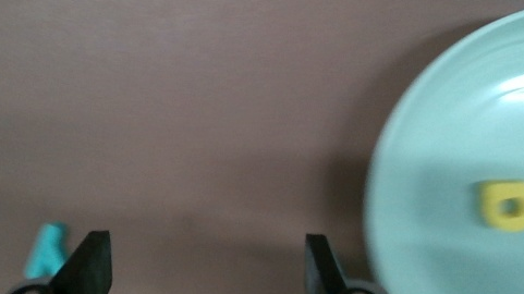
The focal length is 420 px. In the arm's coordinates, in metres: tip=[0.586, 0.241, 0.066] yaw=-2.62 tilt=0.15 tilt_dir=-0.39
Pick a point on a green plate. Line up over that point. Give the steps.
Green plate: pixel (492, 112)
Going straight down, the gripper lands at: (229, 205)
Offset right in the picture: about 0.137 m
Offset up in the picture: about 0.050 m
Picture right, in the arm's axes = (cos(yaw), sin(yaw)) = (cos(-2.62), sin(-2.62)) = (-0.867, -0.498)
Picture up, in the arm's axes = (-sin(yaw), cos(yaw)) = (0.498, -0.867)
Move = offset right * picture right + offset up * picture up = 0.137 * (-0.867, -0.498) + 0.050 * (0.498, -0.867) = (-0.094, -0.112) m
New position = tip + move = (0.586, 0.241) + (-0.094, -0.112) = (0.492, 0.129) m
Length of the move = sqrt((-0.094)^2 + (-0.112)^2) = 0.146 m
Lined up before the move (within 0.02 m)? 0.146 >= 0.02, so no
